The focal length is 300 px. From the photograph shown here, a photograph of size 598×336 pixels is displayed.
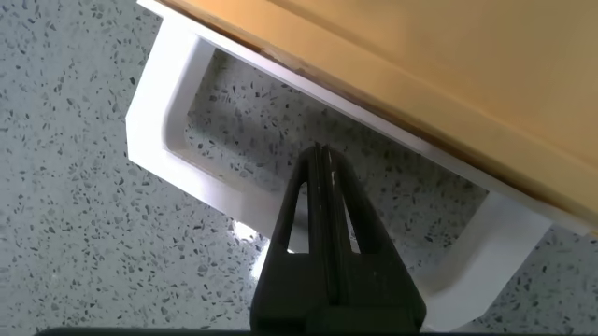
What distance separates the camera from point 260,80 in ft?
0.48

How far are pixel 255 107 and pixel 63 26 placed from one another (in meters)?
0.11

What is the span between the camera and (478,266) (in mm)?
101

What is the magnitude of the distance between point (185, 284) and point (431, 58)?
6.28 inches

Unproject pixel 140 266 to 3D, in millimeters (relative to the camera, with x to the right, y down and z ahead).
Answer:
(-87, 53, 167)

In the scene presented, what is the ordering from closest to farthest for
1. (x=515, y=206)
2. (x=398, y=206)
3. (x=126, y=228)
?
1. (x=515, y=206)
2. (x=398, y=206)
3. (x=126, y=228)

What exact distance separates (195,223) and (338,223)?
0.325ft

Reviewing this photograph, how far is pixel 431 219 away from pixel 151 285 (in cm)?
15.2

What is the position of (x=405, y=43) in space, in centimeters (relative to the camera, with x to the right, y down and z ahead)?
(2.3, -2.8, 6.5)

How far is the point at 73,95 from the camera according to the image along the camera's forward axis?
6.25 inches

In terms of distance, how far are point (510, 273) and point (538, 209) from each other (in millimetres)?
25

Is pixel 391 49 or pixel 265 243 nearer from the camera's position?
pixel 391 49

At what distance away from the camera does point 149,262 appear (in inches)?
6.54

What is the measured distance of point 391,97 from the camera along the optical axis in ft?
0.21

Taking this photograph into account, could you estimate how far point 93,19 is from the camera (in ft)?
0.50

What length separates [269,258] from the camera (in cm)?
7.8

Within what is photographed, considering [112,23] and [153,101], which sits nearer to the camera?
[153,101]

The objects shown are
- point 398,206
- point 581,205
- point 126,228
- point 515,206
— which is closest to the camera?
point 581,205

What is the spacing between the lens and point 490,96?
65 mm

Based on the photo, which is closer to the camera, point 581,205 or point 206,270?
point 581,205

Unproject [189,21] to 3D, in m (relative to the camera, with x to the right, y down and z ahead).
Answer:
(-0.033, -0.046, 0.092)

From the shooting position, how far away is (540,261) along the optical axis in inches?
5.51

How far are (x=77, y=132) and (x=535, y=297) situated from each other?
24.6 centimetres
